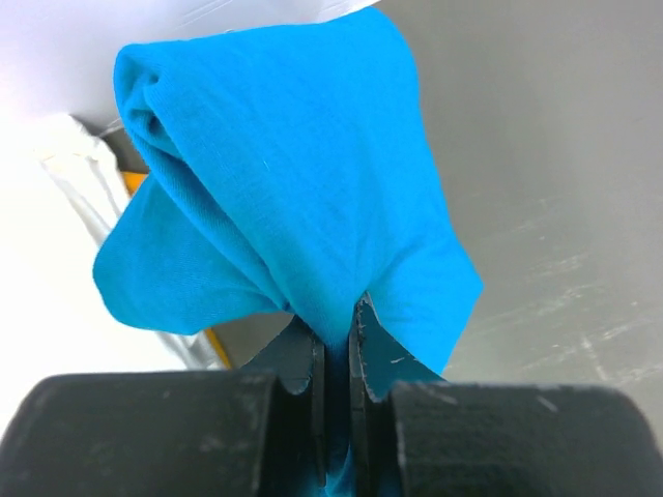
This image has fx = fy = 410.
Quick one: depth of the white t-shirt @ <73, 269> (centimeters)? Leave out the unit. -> 23.2
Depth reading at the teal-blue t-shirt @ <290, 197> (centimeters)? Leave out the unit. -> 10.8
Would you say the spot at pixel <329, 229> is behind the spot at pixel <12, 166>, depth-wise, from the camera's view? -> No.
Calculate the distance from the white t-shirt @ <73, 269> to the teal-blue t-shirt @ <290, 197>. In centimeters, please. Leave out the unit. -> 18.9
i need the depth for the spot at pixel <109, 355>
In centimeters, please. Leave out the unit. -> 23.1
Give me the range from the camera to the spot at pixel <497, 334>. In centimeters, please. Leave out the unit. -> 26.9
